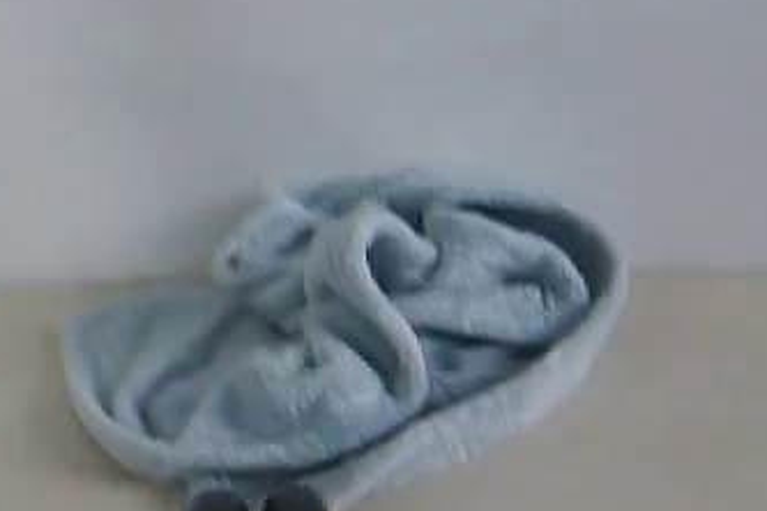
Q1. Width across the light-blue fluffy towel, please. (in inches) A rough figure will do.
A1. approx. 12 in

